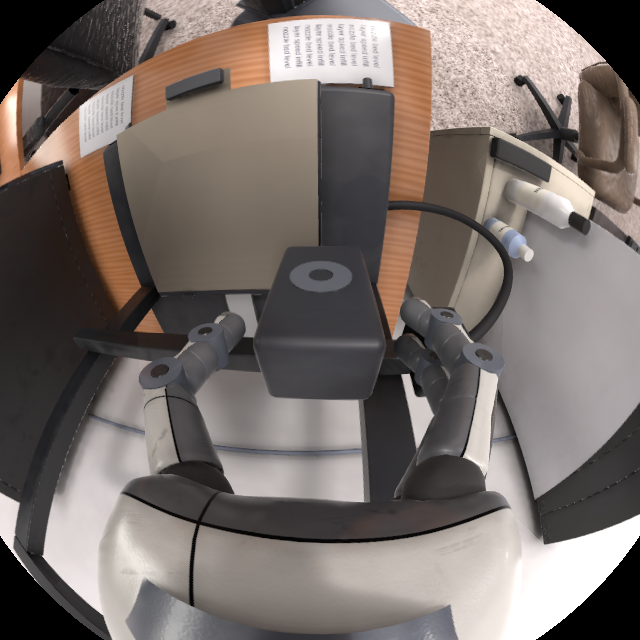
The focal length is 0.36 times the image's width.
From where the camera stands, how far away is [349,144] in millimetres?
187

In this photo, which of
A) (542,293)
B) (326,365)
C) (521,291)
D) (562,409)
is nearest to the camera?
(326,365)

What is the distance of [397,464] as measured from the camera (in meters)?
0.13

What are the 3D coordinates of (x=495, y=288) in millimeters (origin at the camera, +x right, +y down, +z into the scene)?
(370, -66, 390)

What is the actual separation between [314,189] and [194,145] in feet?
0.42

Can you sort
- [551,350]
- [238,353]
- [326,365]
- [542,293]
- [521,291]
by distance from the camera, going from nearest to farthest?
1. [326,365]
2. [238,353]
3. [551,350]
4. [542,293]
5. [521,291]

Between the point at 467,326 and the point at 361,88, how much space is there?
1.634ft

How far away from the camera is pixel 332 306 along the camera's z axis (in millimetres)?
123

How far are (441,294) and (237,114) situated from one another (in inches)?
18.92

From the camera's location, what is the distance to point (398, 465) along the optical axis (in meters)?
0.13

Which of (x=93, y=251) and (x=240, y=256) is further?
(x=93, y=251)

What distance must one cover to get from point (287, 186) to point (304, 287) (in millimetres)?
119

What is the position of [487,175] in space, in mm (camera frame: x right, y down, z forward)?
(268, -231, 253)

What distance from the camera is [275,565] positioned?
0.64 inches

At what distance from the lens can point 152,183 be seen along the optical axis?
0.17m

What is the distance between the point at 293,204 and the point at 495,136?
347 millimetres

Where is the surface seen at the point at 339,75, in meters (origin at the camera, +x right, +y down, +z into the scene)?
(0.023, -0.291, 0.166)

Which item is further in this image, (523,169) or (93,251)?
(93,251)

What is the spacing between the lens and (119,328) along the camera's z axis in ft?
0.75

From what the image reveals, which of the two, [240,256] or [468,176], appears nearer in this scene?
[240,256]

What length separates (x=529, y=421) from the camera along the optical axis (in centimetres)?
26.8

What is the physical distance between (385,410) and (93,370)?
0.32 metres

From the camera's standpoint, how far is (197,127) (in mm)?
143
